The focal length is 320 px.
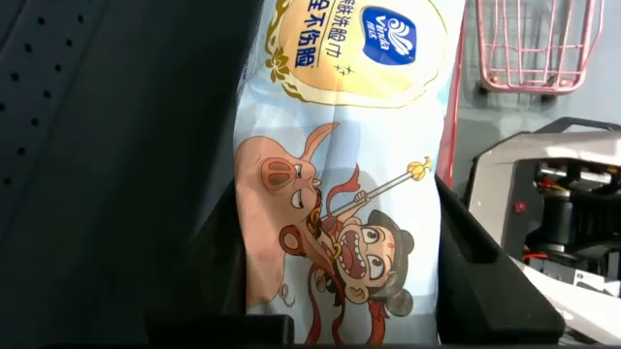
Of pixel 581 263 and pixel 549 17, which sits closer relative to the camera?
pixel 581 263

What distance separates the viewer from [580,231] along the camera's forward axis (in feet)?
2.419

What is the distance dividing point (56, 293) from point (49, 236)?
4.3cm

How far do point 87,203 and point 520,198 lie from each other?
902mm

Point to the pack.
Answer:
[339,194]

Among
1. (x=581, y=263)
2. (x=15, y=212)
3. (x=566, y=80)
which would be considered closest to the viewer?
(x=15, y=212)

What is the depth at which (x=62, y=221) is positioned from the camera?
9.44 inches

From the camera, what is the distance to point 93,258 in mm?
235

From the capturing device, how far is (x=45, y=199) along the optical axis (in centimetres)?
24.3

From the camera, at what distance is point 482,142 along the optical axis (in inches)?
41.89

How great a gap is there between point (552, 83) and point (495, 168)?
1.477 feet

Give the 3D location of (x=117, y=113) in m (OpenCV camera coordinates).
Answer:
(-0.157, -0.055, 0.256)

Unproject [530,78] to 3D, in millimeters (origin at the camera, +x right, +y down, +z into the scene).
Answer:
(746, -350, 1063)

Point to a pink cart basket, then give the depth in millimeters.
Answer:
(539, 44), 1115 millimeters

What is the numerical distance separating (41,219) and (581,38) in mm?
1501

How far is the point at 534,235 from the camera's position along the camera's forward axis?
76.5cm

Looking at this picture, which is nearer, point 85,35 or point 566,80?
point 85,35

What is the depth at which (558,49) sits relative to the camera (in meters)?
1.087

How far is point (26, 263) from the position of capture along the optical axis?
0.768 ft
